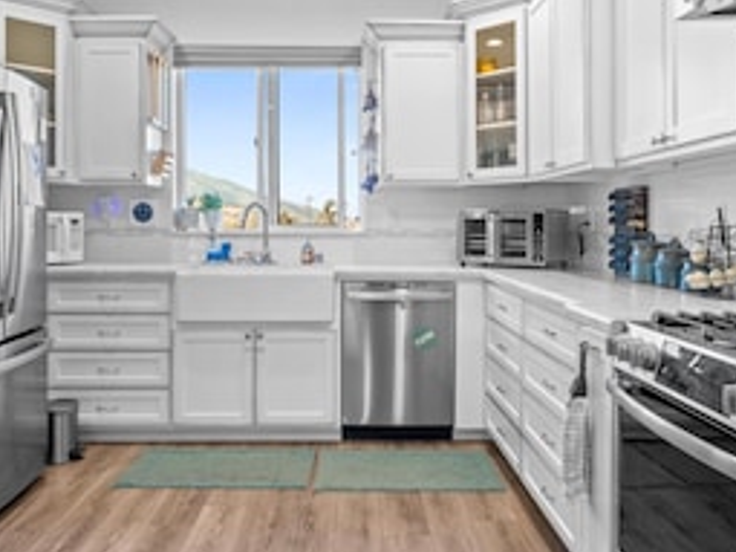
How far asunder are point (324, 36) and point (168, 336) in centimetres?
211

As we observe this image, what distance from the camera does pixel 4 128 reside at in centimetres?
316

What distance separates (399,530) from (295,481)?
73cm

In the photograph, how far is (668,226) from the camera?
11.6 feet

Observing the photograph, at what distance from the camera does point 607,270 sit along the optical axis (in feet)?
14.0

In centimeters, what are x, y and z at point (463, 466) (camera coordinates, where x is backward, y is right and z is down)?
(-397, 45, 90)

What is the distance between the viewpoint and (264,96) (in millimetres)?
5136

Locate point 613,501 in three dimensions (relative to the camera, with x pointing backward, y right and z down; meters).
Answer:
(-2.15, 0.63, 0.57)

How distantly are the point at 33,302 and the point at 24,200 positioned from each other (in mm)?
453

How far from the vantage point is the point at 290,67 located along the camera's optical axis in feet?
16.8

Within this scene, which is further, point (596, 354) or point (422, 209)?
point (422, 209)

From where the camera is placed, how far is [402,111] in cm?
475

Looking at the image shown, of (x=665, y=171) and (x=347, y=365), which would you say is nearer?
(x=665, y=171)

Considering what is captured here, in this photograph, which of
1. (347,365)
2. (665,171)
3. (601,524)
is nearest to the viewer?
(601,524)

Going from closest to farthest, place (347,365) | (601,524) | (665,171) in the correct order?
1. (601,524)
2. (665,171)
3. (347,365)

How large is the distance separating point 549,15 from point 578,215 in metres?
1.26

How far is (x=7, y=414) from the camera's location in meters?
3.28

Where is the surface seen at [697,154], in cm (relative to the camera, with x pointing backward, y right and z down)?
(-253, 103, -39)

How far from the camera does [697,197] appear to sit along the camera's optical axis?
3232mm

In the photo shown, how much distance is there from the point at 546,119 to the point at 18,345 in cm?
262

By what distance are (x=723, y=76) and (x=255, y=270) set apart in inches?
106

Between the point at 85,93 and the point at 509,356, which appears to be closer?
the point at 509,356

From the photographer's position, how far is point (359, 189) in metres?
5.16
